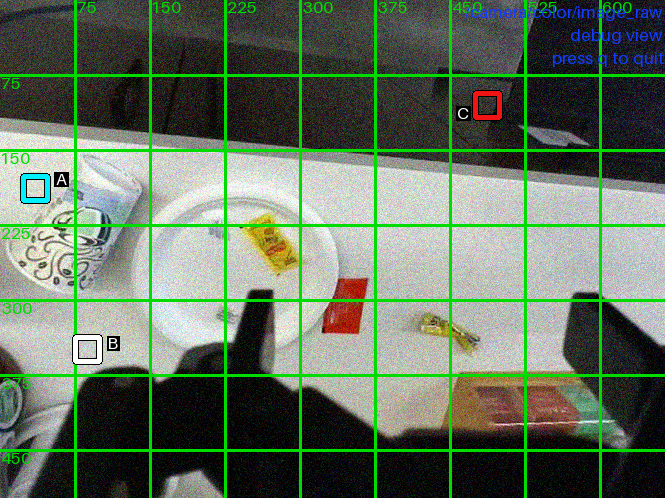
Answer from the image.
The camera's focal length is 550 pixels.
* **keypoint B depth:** 63.3 cm.
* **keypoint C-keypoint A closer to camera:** Keypoint A.
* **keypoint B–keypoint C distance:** 86.6 cm.
